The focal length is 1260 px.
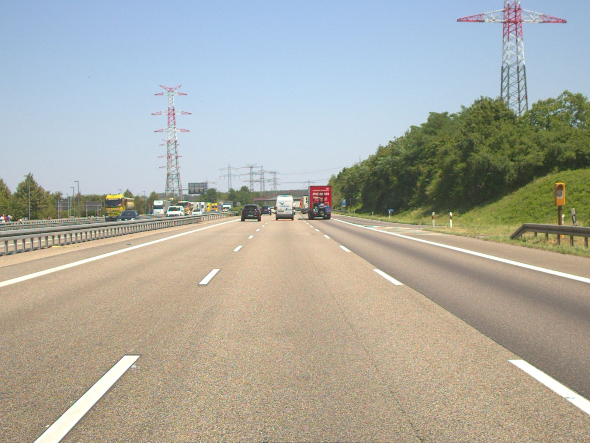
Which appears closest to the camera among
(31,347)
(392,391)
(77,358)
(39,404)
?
(39,404)

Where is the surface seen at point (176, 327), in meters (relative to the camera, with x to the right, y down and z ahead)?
(-1.47, 1.30, 15.62)

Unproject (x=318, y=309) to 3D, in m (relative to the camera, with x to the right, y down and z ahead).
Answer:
(0.35, 1.28, 18.43)

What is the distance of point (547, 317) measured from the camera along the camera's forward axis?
17.1 m

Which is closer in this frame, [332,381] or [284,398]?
[284,398]

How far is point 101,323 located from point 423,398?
702cm

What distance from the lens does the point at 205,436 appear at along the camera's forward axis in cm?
834

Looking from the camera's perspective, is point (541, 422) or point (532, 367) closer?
point (541, 422)

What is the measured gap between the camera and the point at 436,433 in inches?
333

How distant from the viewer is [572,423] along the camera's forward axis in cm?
888

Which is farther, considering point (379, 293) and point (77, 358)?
point (379, 293)

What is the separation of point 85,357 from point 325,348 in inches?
101

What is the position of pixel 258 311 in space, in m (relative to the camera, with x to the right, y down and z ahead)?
(-0.53, 1.27, 18.01)

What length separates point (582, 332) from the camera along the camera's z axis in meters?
15.1

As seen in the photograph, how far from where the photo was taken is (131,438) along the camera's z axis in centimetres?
826

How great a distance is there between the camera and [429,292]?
2231 cm

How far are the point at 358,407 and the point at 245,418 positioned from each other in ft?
3.25

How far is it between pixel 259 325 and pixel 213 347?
2424 mm

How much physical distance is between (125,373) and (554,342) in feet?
17.1

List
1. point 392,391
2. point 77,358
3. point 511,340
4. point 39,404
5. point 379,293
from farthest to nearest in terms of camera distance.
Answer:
1. point 379,293
2. point 511,340
3. point 77,358
4. point 392,391
5. point 39,404

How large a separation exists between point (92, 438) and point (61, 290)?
45.8ft

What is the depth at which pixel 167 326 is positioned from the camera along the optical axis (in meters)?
15.7

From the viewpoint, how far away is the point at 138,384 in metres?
10.6
